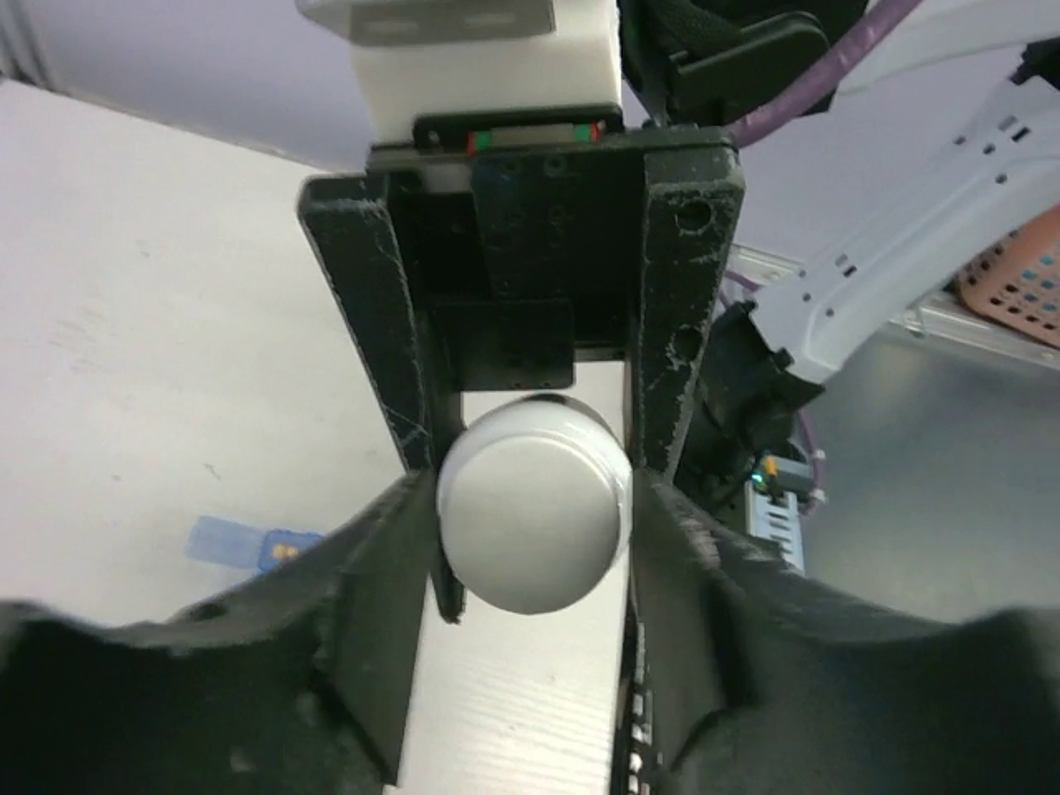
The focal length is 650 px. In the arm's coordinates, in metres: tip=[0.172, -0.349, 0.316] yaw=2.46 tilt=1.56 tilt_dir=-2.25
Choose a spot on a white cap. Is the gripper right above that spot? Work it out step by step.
White cap: at (535, 489)
Going straight down, the gripper lands at: (529, 479)
Offset right in the image ≈ -0.001 m
Offset up in the image ≈ -0.007 m
Image right, in the arm's axes = (cos(yaw), sin(yaw)) = (cos(2.46), sin(2.46)) = (-0.777, 0.630)
Image up, in the arm's axes = (-sin(yaw), cos(yaw)) = (-0.630, -0.777)
Move = offset right × image right + offset up × image up = -0.001 × (-0.777, 0.630) + (-0.007) × (-0.630, -0.777) = (0.005, 0.005) m
Target = tip + move = (0.172, -0.349) + (0.005, 0.005) = (0.177, -0.344) m
Distance to move = √(0.005² + 0.005²) = 0.007 m
Lined up (within 0.02 m)? 0.007 < 0.02, so yes
